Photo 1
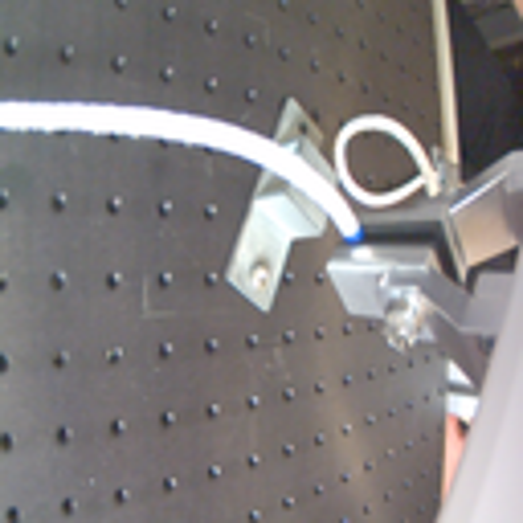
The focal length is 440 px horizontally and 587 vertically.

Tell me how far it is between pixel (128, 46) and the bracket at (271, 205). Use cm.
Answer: 8.9 centimetres
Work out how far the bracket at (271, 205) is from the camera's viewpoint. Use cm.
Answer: 21.2 centimetres
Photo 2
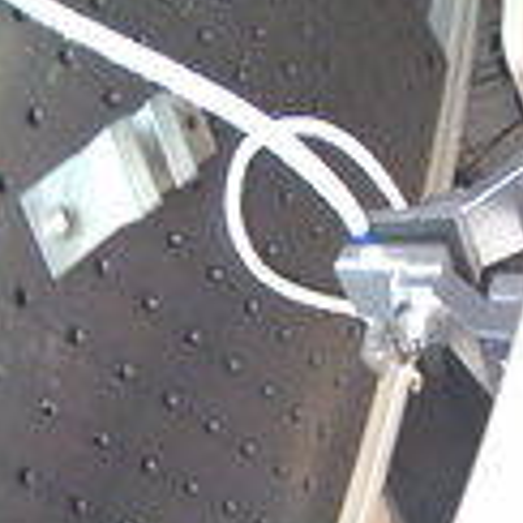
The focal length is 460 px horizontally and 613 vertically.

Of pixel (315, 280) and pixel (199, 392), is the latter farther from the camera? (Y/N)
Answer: N
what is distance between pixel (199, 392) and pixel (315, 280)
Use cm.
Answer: 8.1 centimetres
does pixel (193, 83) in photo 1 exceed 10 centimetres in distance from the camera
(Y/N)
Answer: Y
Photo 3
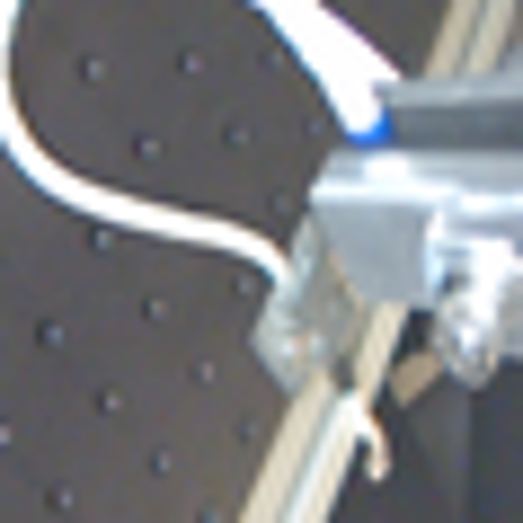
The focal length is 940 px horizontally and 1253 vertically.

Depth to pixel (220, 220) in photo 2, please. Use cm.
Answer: 21.3 centimetres
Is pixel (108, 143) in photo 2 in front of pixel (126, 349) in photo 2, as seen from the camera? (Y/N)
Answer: Y
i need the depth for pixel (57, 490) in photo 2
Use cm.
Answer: 16.5 centimetres
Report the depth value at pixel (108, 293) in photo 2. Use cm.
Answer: 18.0 centimetres
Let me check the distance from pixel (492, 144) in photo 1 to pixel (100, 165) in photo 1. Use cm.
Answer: 90.1 centimetres
